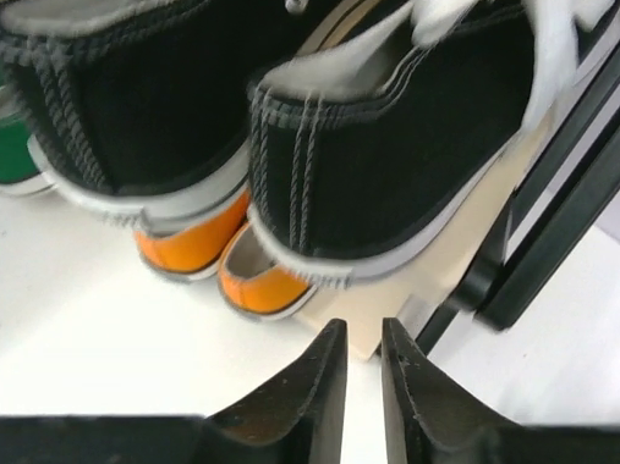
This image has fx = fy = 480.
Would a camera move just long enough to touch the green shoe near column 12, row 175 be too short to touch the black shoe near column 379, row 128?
no
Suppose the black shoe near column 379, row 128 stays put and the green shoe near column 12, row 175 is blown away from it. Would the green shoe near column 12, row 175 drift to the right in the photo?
no
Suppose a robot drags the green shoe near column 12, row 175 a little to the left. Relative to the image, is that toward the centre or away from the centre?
away from the centre
